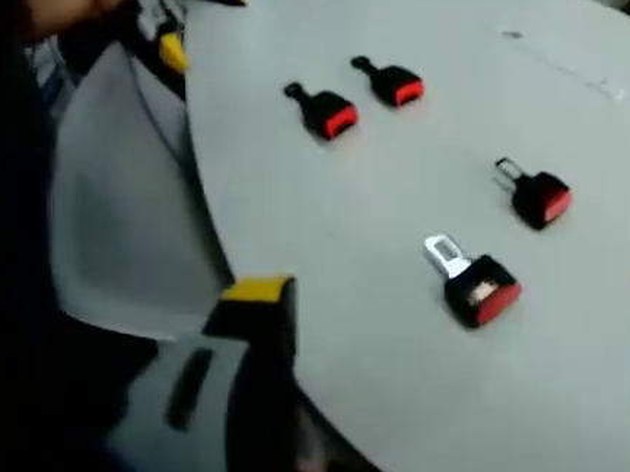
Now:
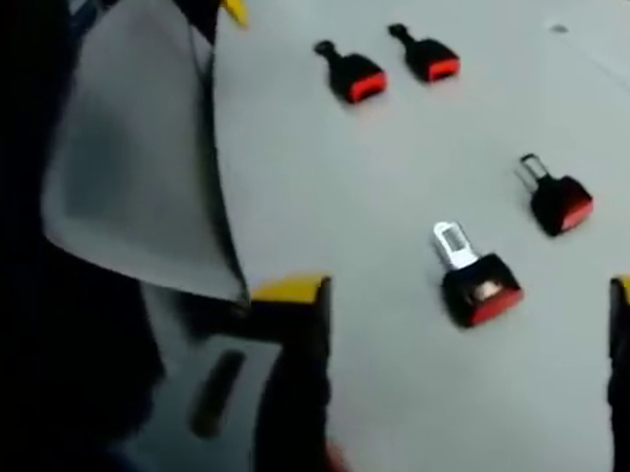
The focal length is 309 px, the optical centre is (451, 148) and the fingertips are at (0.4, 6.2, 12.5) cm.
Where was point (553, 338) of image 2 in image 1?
[557, 324]
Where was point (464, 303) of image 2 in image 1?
[468, 306]
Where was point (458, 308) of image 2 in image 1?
[463, 312]
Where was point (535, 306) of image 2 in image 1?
[534, 298]
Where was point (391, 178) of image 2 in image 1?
[377, 202]
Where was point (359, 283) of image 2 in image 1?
[358, 300]
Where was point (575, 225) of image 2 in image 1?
[557, 215]
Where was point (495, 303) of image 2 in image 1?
[494, 301]
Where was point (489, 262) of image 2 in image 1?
[482, 264]
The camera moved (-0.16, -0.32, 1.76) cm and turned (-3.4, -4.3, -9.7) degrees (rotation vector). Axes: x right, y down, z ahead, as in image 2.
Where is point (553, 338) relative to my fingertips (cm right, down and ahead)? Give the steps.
In image 1: (557, 324)
Lens distortion: too large to triangulate
Estimated depth ≈ 21.2 cm
Right of the camera ≈ 8.6 cm
Down from the camera ≈ 15.9 cm
Offset = (right, down, depth) − fingertips = (8.6, 15.9, 21.2) − (0.4, 6.2, 12.5) = (8.2, 9.7, 8.7) cm
Would closing now pinch that exact spot? no
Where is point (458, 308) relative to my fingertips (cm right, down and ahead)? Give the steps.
In image 1: (463, 312)
Lens distortion: too large to triangulate
Estimated depth ≈ 21.2 cm
Right of the camera ≈ 0.6 cm
Down from the camera ≈ 12.1 cm
Offset = (right, down, depth) − fingertips = (0.6, 12.1, 21.2) − (0.4, 6.2, 12.5) = (0.2, 5.9, 8.7) cm
Would closing now pinch that exact spot? no
